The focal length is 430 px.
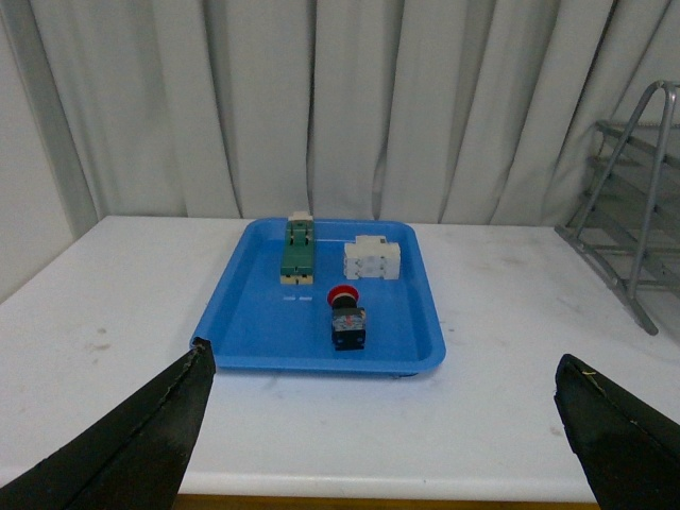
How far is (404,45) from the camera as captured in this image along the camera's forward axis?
0.574 meters

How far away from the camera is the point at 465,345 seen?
48.1 centimetres

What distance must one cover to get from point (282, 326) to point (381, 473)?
212mm

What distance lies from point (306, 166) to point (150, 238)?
0.917 ft

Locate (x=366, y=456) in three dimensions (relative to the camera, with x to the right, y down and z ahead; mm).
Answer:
(23, 167, 361)

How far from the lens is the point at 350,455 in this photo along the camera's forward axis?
362 mm

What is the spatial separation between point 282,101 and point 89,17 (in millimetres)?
275

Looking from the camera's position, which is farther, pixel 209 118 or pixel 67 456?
pixel 209 118

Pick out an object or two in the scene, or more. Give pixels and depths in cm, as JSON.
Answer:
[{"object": "blue tray", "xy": [245, 330], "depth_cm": 49.8}]

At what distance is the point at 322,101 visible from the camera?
61.9cm

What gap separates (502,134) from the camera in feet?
2.139

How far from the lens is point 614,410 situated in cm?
8.0

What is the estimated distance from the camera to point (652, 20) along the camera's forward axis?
55.8 cm

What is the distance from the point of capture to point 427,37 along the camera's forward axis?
0.572m

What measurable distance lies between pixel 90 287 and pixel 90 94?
0.954ft

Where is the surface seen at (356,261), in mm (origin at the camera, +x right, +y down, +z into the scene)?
(23, 1, 577)

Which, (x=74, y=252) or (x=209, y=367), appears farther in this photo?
(x=74, y=252)

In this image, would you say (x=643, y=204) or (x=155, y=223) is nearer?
(x=643, y=204)
